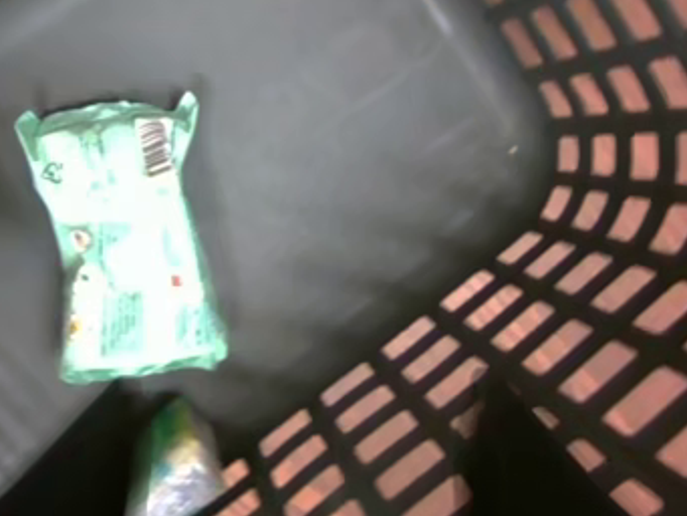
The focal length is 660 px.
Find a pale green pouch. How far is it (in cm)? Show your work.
Location: (103, 148)
Edge pixels: (105, 103), (138, 373)
Apparent span = sqrt((138 - 105)**2 + (373 - 103)**2) = 272 px
Actual span ~ 12.0 cm
Distance from the camera = focal length * actual span / apparent span = 660 * 12.0 / 272 = 29.1 cm
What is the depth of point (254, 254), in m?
0.317
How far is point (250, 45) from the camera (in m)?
0.308
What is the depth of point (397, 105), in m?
0.323
